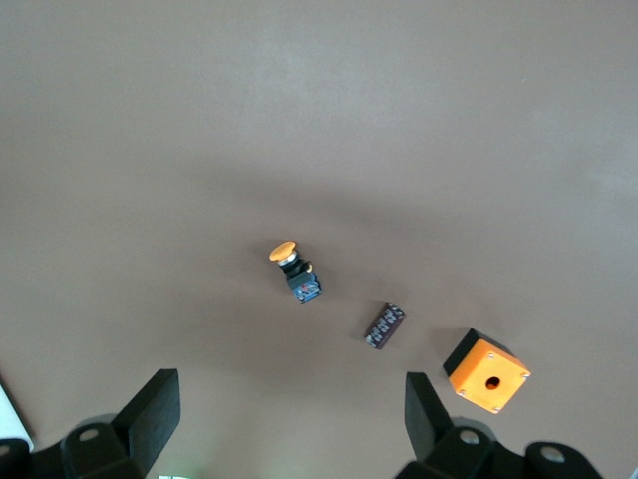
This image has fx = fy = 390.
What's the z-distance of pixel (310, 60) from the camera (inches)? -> 18.3 inches
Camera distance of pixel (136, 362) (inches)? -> 22.7 inches
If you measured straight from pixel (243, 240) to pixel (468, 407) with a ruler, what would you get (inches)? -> 17.0 inches
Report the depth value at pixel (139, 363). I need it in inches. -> 22.7 inches
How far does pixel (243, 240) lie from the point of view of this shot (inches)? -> 20.7 inches
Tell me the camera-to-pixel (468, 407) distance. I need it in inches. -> 23.7 inches
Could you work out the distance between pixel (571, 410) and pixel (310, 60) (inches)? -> 25.6 inches
